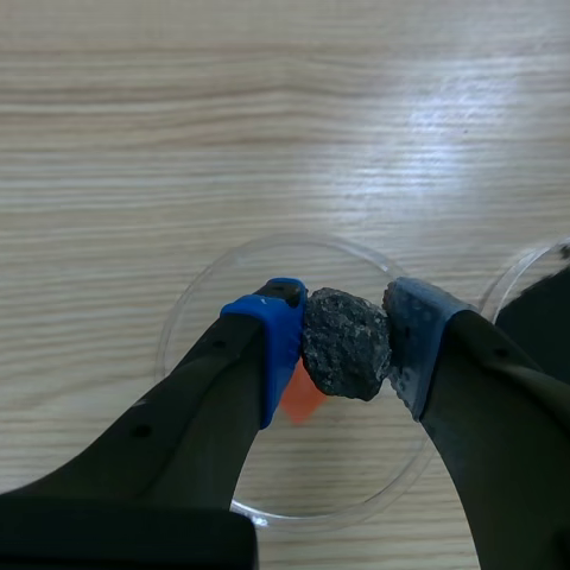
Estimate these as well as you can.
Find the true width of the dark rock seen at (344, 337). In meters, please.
0.025 m
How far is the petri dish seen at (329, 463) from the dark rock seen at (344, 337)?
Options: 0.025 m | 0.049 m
0.049 m
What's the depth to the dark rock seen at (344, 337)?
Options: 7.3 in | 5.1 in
5.1 in
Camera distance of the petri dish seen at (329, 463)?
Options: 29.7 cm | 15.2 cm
15.2 cm
